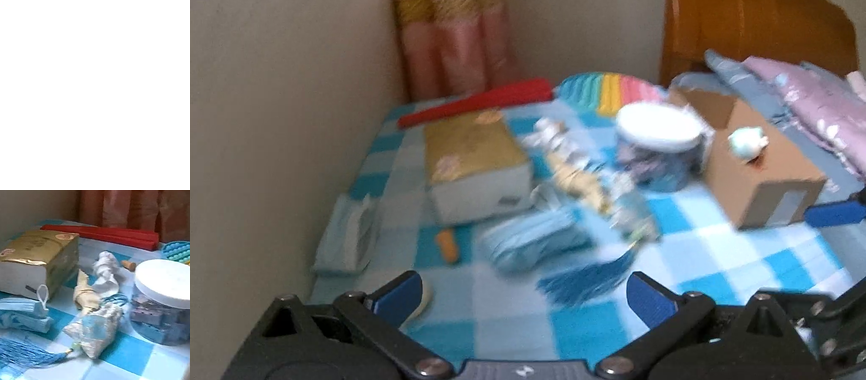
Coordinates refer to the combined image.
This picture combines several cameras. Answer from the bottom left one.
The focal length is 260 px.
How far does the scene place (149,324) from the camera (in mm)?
297

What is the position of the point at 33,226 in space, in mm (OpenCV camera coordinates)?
(-154, -152, 630)

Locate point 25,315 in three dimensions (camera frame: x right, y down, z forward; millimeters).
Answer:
(-80, 34, 286)

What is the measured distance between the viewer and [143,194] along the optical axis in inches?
27.94

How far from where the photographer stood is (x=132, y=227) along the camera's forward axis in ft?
2.51

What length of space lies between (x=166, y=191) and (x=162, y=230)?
0.458ft

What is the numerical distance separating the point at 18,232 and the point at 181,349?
459 mm

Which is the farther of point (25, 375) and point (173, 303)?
point (173, 303)

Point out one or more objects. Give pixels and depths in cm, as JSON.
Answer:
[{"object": "pleated blue mask", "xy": [18, 315], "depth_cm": 28.6}, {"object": "tassel", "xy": [29, 356], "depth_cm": 26.4}, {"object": "twisted white cloth", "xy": [106, 272], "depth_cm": 38.6}, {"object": "jar", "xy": [171, 301], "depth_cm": 26.6}, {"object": "pouch", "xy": [96, 330], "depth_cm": 27.5}]

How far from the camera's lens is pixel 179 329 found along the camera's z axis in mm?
284

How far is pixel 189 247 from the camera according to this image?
1.823 ft

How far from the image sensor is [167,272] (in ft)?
1.02

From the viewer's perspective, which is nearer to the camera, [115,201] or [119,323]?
[119,323]

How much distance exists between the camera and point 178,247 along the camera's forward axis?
55.1cm

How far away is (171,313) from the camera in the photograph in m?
0.28

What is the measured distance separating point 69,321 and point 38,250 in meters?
0.11

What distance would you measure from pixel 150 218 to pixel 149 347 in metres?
0.56

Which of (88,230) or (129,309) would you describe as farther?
(88,230)
